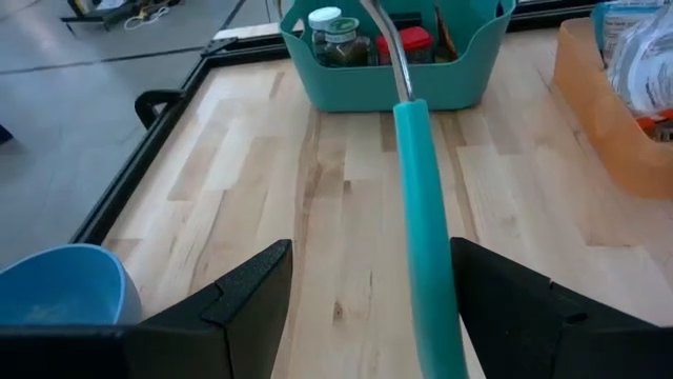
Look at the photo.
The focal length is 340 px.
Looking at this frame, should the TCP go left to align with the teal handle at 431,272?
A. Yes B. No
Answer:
B
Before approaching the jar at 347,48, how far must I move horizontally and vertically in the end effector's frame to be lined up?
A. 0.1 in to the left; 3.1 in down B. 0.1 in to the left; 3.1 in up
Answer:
B
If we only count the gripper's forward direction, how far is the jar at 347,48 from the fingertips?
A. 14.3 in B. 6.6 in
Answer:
A
